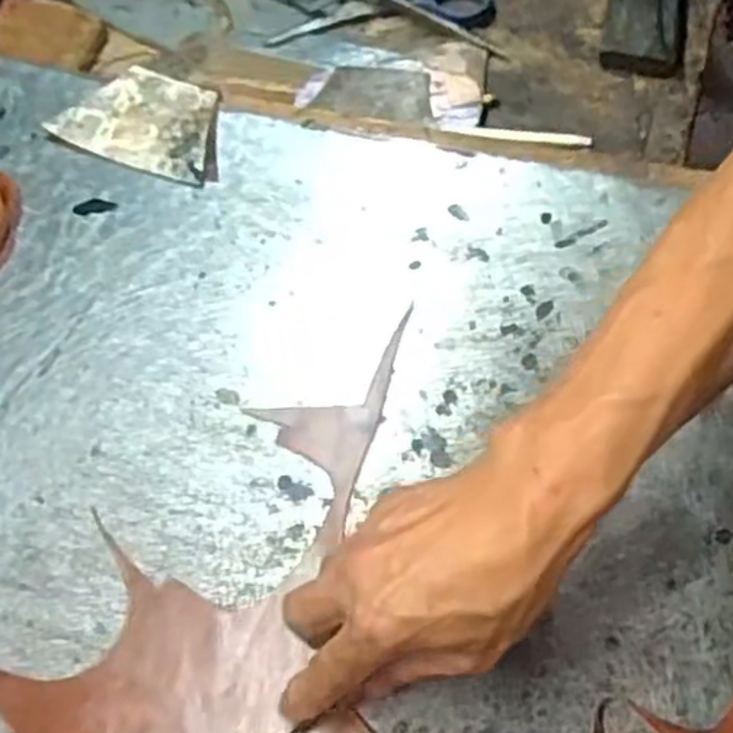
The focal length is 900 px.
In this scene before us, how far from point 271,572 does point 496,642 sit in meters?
0.146

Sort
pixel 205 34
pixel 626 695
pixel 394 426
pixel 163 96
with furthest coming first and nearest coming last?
pixel 205 34
pixel 163 96
pixel 394 426
pixel 626 695

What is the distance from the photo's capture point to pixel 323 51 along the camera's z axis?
657mm

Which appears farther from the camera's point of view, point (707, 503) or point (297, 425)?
point (297, 425)

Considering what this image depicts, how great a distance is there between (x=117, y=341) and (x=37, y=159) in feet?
0.527

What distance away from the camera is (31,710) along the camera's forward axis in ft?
1.461

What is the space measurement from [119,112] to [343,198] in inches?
6.71

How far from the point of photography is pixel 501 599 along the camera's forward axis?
0.340m

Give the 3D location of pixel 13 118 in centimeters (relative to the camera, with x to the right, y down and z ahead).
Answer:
(-23.6, -16.7, 63.2)

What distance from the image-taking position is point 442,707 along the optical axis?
0.417m

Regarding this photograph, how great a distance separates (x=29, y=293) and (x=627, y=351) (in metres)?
0.381

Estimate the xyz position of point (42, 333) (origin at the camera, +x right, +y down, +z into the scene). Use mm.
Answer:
(-191, -19, 551)

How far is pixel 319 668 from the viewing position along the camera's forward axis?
0.379 meters

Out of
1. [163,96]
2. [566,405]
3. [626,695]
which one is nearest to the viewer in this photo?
[566,405]

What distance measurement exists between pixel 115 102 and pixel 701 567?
47.5cm

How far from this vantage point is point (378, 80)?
0.629 m

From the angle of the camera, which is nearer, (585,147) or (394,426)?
(394,426)

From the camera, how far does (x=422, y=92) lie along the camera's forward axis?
2.035 feet

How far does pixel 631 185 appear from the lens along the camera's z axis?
1.740 ft

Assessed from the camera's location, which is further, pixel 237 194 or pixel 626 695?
pixel 237 194

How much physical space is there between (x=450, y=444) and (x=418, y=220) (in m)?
0.149

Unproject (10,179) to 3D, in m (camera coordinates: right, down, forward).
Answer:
(-0.230, -0.121, 0.609)

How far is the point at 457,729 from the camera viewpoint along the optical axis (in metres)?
0.411
